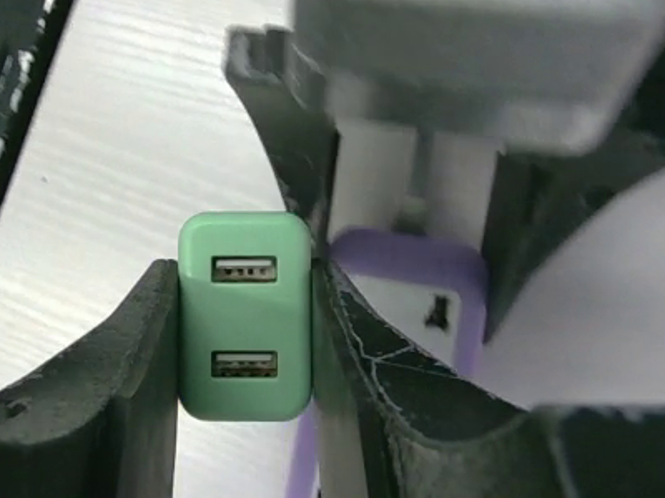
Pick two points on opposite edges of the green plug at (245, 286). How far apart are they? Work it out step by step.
Real size ≈ 3.9 cm
Opposite edges: (245, 213), (245, 420)
Size in the image = 420 − 213 = 207 px
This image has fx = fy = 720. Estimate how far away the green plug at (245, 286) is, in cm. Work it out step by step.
Distance from the camera = focal length × real size ÷ size in the image = 720 × 3.9 ÷ 207 = 13.6 cm
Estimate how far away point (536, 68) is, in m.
0.081
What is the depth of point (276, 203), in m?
0.264
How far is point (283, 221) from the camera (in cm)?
13.6
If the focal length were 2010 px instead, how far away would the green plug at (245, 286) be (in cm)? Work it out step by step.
Distance from the camera = focal length × real size ÷ size in the image = 2010 × 3.9 ÷ 207 = 37.9 cm
